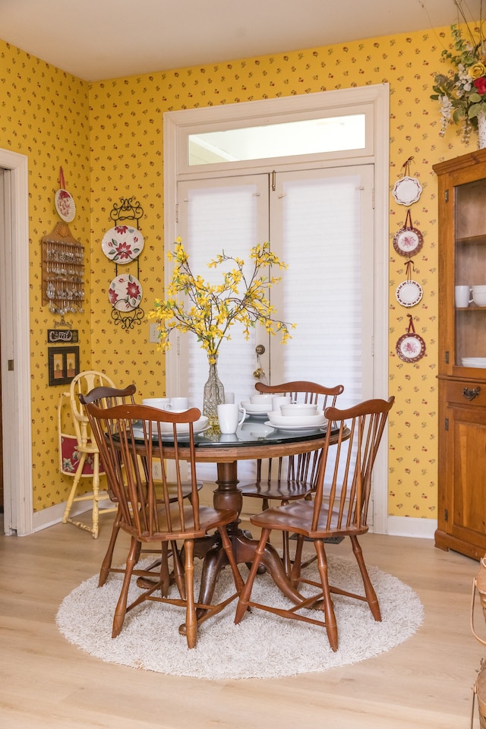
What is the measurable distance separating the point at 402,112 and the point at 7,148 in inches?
88.7

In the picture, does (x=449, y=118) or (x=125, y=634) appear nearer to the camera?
(x=125, y=634)

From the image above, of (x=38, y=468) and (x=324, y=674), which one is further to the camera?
(x=38, y=468)

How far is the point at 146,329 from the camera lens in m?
4.54

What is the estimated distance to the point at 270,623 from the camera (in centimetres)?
271

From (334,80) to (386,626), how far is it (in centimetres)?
301

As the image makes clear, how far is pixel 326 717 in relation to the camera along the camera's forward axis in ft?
6.81

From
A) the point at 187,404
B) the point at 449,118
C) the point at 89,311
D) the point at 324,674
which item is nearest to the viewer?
the point at 324,674

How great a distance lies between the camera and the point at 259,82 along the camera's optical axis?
13.8 ft

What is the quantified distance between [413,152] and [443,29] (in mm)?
668

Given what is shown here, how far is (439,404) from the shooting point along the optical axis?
3.71m

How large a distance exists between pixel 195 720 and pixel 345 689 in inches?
19.8

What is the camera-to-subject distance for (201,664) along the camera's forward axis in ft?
7.80

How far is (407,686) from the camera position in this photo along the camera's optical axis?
2.24 meters

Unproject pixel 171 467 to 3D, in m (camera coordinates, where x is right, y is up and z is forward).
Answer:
(-0.47, -0.68, 4.53)

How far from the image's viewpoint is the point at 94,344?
4719 mm

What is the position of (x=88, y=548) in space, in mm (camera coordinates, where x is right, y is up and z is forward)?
(-841, -1003, 3734)

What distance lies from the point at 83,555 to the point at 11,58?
2.82 m

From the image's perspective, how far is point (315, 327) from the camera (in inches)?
163

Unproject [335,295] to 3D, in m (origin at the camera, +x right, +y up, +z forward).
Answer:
(0.55, 0.41, 4.09)

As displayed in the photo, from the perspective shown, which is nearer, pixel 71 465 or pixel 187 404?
pixel 187 404

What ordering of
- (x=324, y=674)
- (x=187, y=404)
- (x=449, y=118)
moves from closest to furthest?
(x=324, y=674) < (x=187, y=404) < (x=449, y=118)

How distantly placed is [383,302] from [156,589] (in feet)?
6.74
